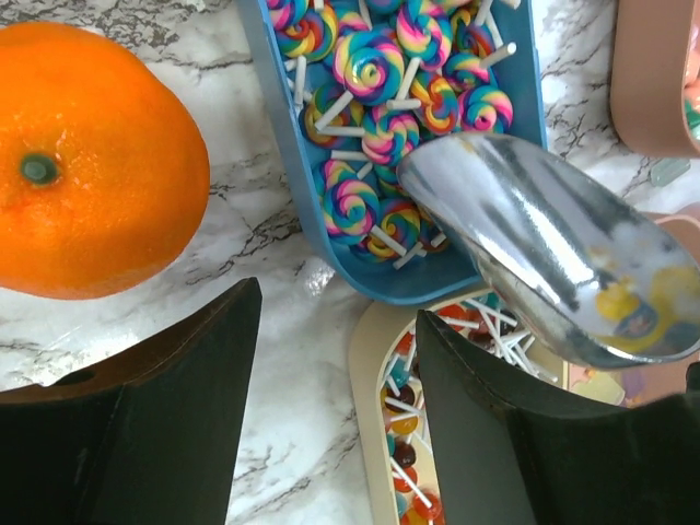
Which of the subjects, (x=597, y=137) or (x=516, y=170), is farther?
(x=597, y=137)

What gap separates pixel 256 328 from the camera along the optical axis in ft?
0.506

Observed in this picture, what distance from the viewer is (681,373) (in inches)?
10.20

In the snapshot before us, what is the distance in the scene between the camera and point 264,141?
0.584ft

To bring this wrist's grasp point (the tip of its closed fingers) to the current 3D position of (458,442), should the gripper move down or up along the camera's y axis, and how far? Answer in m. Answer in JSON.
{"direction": "down", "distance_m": 0.019}

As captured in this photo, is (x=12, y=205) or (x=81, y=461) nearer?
(x=81, y=461)

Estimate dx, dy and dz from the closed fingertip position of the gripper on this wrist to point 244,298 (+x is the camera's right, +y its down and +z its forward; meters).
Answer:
(-0.029, -0.009, -0.008)

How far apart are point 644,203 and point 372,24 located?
0.673ft

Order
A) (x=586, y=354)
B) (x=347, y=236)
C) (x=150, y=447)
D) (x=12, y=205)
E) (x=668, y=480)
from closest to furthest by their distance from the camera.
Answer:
(x=668, y=480), (x=150, y=447), (x=12, y=205), (x=586, y=354), (x=347, y=236)

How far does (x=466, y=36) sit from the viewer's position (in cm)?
17.5

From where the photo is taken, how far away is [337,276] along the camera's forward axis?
0.204 m

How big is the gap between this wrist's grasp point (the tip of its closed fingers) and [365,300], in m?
0.064

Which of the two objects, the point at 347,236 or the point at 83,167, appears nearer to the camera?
the point at 83,167

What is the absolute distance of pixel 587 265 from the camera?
0.139m

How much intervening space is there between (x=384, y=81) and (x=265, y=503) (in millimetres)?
210

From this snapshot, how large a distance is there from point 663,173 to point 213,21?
26.6cm

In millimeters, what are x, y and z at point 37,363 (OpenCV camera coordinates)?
(-125, 38, 168)

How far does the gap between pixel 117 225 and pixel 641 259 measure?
0.523 ft

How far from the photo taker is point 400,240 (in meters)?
0.187

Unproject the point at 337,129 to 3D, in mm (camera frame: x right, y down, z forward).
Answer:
(-6, -55, 170)

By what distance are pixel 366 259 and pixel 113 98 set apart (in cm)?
11.7

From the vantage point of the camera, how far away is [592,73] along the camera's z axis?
22.6cm

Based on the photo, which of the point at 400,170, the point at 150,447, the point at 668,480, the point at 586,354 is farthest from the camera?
the point at 400,170

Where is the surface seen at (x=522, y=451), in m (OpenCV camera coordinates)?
(0.023, 0.024, 0.057)

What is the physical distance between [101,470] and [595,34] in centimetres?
27.3

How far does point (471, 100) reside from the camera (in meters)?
0.180

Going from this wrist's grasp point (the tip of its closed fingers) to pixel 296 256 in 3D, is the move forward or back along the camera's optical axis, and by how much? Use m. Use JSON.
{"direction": "forward", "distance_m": 0.046}
